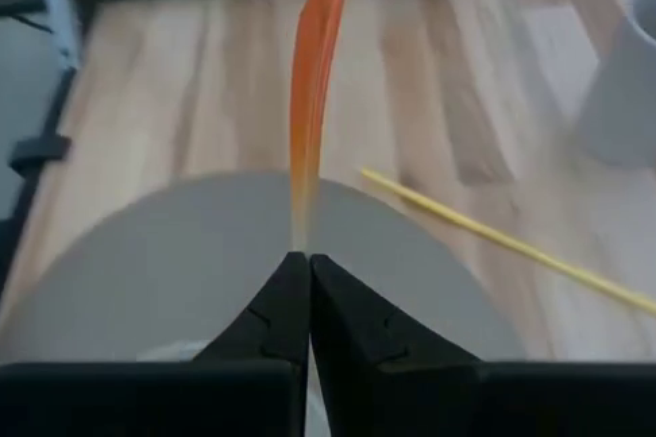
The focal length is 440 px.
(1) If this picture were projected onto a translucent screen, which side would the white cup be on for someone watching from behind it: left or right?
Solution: left
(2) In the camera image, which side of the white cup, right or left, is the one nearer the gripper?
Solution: left
